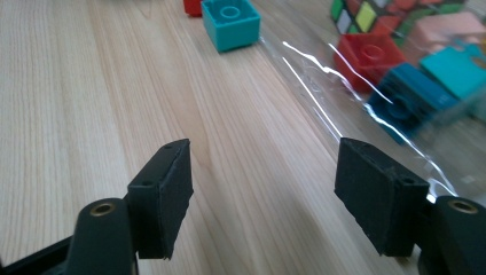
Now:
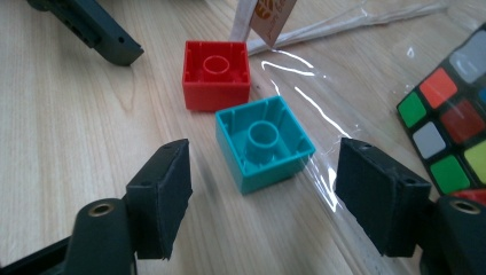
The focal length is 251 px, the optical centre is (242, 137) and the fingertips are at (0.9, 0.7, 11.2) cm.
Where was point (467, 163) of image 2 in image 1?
[358, 25]
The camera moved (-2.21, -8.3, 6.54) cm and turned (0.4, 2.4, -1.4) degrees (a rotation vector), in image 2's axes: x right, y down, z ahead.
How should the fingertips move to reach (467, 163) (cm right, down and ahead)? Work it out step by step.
Same point in image 1: (358, 25)
Lens distortion: small
Corrected for the turn = (358, 25) rotated by (-0.4, -2.4, 1.4) degrees = (348, 32)
Disparity in y = 32 - 163 = -131 px
Pixels from centre = 32 - 137 = -105 px
Depth = (focal length × move down - pixels from centre × move ahead) / disparity = (251 × (-8.3) - (-105) × 6.54) / (-131) = (-2083.3 - (-686.7)) / (-131) = -1396.6 / (-131) = 10.7 cm
Right of the camera = (x - centre x) × depth / focal length = (467 - 242) × 10.7 / 251 = 9.6 cm
Down from the camera = (y - centre y) × depth / focal length = (163 - 137) × 10.7 / 251 = 1.1 cm
From the fingertips = (right, down, depth) - fingertips = (9.6, 1.1, 10.7) - (0.9, 0.7, 11.2) = (8.7, 0.4, -0.5) cm
Is that point where the fingertips would close? no
